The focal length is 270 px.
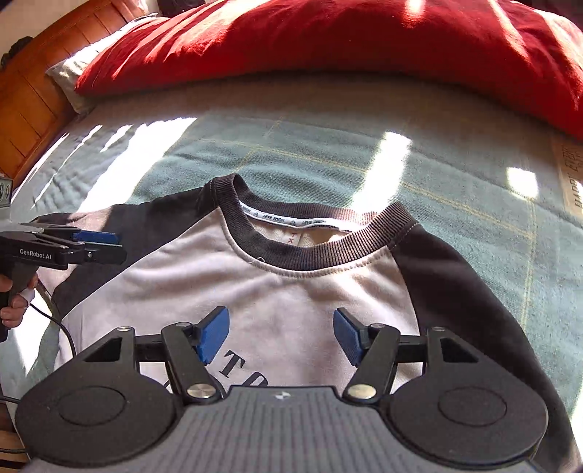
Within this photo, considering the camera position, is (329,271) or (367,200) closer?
(329,271)

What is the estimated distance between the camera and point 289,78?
0.39m

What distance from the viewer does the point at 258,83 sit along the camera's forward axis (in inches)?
16.03

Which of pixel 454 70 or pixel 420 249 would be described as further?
pixel 454 70

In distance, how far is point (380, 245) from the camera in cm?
18.7

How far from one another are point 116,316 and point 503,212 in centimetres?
38.7

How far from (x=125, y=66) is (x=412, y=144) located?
0.80 metres

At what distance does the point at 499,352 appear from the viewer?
13.3cm

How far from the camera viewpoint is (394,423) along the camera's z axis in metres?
0.04

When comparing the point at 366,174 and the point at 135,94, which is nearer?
the point at 366,174

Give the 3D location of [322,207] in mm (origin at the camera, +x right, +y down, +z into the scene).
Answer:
(35, -36, 230)

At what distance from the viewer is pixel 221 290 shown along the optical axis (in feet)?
0.70

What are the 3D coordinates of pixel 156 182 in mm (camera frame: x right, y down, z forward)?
(-172, -92, 337)

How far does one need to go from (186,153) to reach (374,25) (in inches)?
12.63

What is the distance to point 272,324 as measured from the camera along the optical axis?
188 mm

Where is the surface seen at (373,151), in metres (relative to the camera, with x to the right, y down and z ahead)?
(0.094, -0.101, 0.255)

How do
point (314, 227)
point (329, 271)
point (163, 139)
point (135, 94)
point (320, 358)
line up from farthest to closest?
point (135, 94) → point (163, 139) → point (314, 227) → point (329, 271) → point (320, 358)

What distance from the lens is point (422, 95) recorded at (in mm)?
284

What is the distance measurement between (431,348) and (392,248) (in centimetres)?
12.2

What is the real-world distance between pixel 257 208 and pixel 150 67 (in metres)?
0.57

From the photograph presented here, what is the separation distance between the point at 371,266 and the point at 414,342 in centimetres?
10.9

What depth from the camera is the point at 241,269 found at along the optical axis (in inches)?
8.55

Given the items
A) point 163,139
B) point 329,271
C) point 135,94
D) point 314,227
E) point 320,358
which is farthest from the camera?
point 135,94
